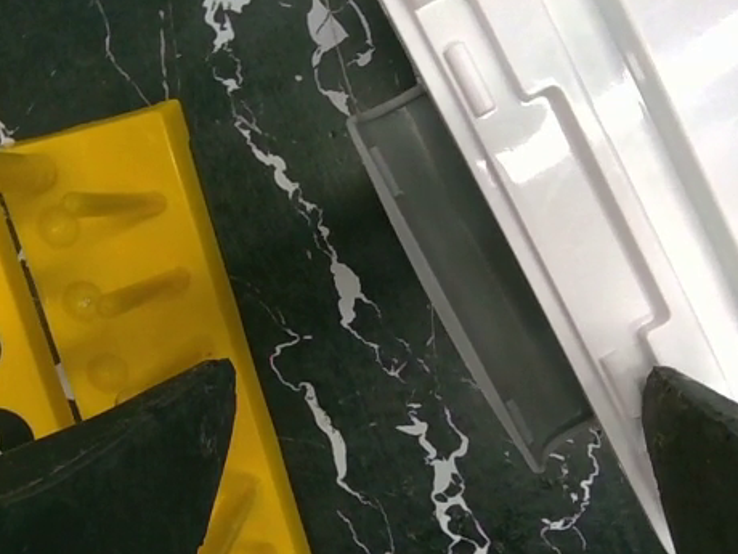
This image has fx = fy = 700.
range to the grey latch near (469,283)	165 millimetres
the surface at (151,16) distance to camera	297 millimetres
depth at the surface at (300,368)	314 millimetres
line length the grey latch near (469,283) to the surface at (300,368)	163 millimetres
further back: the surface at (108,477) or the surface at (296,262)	the surface at (296,262)
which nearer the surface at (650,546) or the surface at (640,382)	the surface at (640,382)
